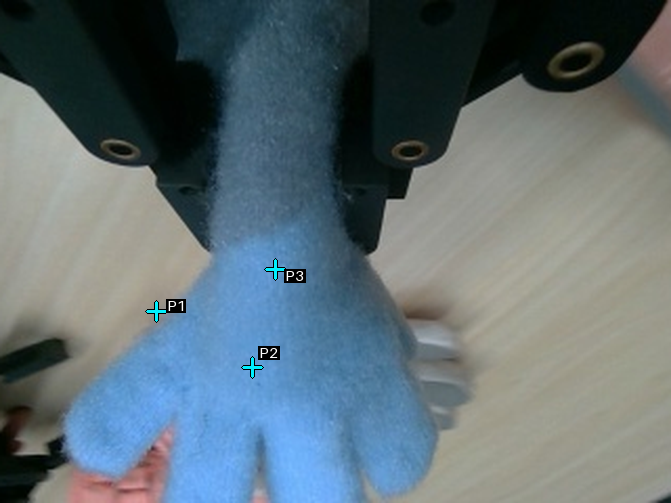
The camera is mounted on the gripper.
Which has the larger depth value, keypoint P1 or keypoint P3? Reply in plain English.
In terms of distance to the camera, between keypoint P1 and keypoint P3 the larger belongs to keypoint P1.
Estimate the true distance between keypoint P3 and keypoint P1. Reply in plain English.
The 3D distance between keypoint P3 and keypoint P1 comes to 25.3 cm.
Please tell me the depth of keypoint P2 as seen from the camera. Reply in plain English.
The distance between the lens and keypoint P2 is 8.6 cm.
